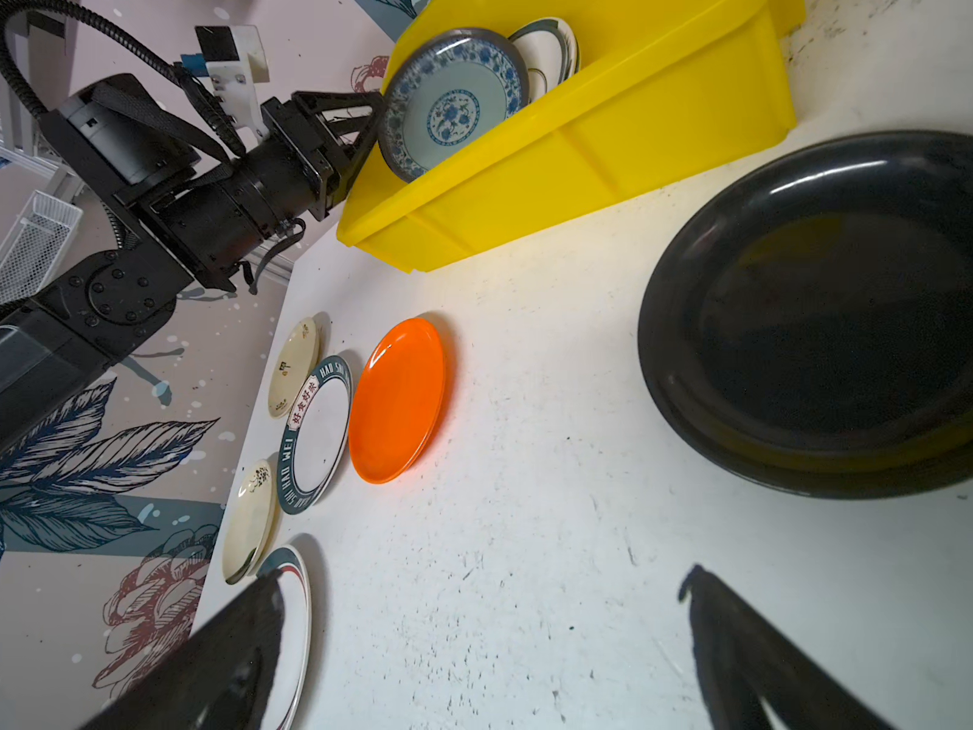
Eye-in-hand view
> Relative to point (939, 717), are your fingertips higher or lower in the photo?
The fingertips are higher in the photo.
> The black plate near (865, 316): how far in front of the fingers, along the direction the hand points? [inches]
Projected onto the approach axis, the distance from the fingertips to the black plate near (865, 316) comes to 4 inches.
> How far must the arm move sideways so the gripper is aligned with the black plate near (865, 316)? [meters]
In the left-right direction, the black plate near (865, 316) is displaced from the claw by 0.16 meters right.
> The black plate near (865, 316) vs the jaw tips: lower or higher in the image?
In the image, the black plate near (865, 316) appears higher than the jaw tips.
